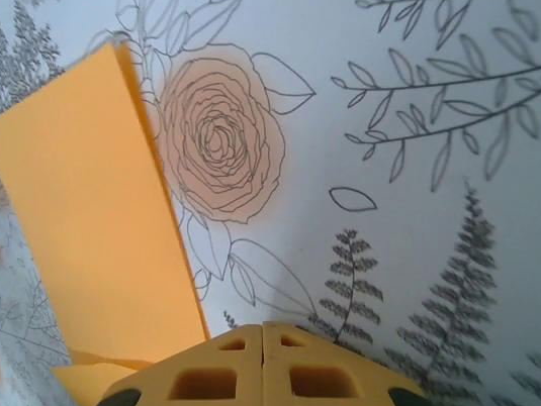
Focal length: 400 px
spatial distance the surface at (406,313) to the surface at (515,301) (millimeters): 18
nearer of the surface at (515,301) and the surface at (21,141): surface at (515,301)
far object the surface at (174,150) vs the surface at (470,82): surface at (174,150)
distance from camera to the surface at (372,161) (millimeters): 70
lens-to-surface at (406,313) distance (millimeters): 73
